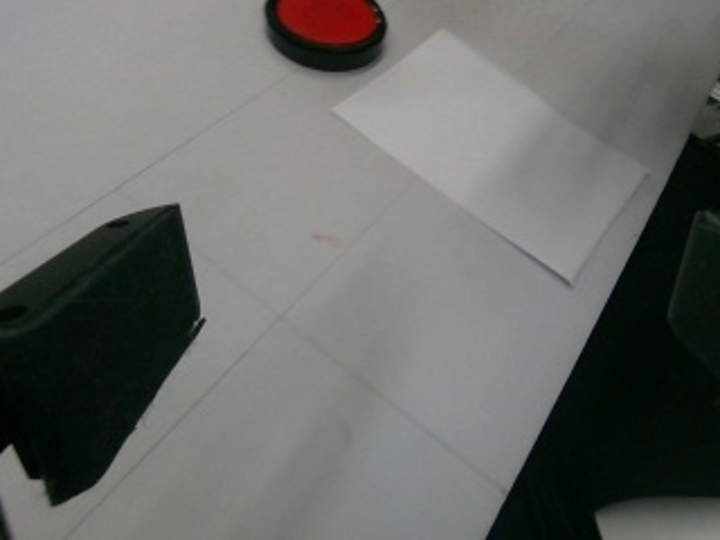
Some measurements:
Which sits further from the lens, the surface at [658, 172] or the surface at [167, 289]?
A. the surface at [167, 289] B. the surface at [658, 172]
B. the surface at [658, 172]
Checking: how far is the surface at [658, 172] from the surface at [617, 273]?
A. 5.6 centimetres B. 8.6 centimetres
B. 8.6 centimetres
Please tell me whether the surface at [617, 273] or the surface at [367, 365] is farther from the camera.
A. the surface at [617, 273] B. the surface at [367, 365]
A. the surface at [617, 273]
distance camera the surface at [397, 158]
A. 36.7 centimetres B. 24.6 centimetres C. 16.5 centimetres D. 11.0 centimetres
B. 24.6 centimetres
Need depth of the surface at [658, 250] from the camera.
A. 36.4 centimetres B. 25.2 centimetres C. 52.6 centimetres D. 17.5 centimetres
B. 25.2 centimetres
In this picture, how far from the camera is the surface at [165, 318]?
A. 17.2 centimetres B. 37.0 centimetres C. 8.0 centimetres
C. 8.0 centimetres
